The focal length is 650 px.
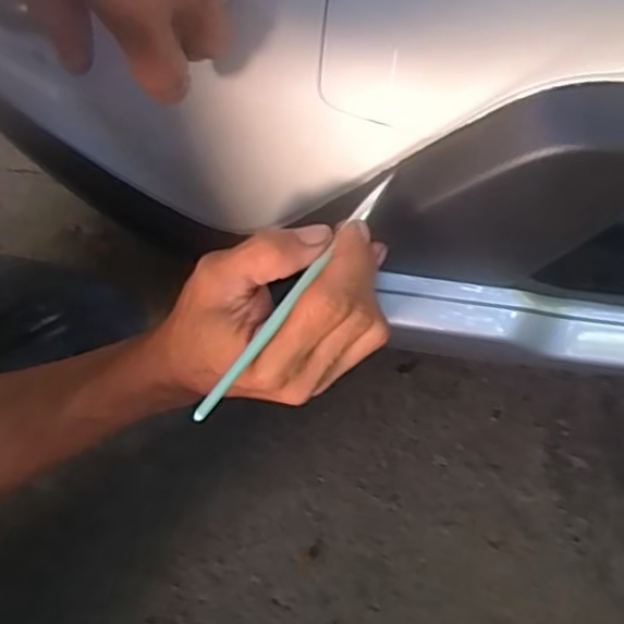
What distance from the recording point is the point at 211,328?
0.303 metres

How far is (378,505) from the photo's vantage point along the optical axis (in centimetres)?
67.4

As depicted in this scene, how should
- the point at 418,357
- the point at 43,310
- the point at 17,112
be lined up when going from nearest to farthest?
the point at 17,112, the point at 43,310, the point at 418,357

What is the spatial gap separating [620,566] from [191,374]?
1.788ft

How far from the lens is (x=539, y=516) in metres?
0.683

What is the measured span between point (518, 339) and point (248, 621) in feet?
1.268

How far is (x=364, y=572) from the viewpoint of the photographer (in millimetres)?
635

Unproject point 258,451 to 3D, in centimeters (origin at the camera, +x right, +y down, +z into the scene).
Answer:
(-5.7, 14.9, 70.1)

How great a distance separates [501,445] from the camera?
72.8 centimetres

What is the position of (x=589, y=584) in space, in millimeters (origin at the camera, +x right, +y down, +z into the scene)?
(274, 268, 644)

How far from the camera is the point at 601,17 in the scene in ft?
0.766

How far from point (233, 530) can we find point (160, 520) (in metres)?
0.073

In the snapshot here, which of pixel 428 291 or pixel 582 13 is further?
pixel 428 291

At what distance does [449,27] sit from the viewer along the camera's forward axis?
0.252 metres

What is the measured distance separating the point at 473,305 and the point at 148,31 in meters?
0.238

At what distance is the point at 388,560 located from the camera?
0.643 m

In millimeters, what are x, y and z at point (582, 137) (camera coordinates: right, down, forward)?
(112, -73, 266)

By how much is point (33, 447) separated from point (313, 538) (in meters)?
0.371

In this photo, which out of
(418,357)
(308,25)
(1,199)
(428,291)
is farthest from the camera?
(1,199)

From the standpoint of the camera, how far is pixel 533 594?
63.7 centimetres

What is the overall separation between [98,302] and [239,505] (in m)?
0.249

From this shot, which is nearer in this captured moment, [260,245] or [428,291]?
[260,245]

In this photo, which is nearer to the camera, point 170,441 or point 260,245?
point 260,245
